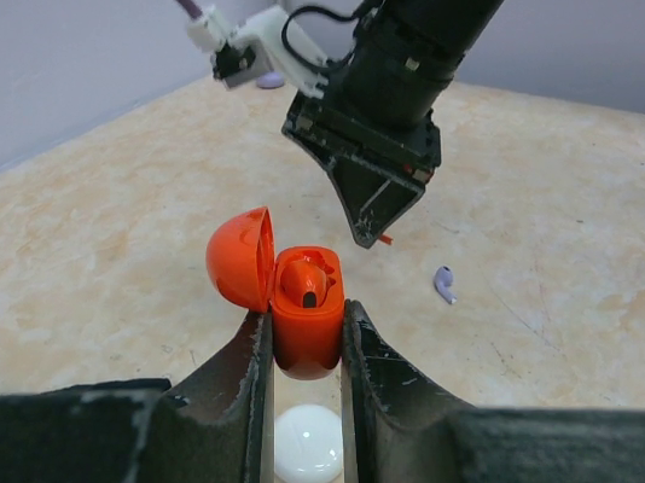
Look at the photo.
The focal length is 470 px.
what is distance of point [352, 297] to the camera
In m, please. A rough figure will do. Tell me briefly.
Seen from the camera, point [352, 297] lies at a depth of 0.39 m.
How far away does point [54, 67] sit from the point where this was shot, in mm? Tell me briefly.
Looking through the camera, point [54, 67] is about 600 mm away.
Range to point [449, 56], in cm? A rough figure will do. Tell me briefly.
Along the camera's viewing axis, point [449, 56] is 26 cm out.
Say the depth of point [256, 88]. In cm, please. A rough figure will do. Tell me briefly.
Point [256, 88] lies at roughly 75 cm from the camera.
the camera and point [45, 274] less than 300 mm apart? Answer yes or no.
no
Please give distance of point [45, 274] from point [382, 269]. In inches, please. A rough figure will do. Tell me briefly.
From point [45, 274] to point [382, 269] it is 12 in.
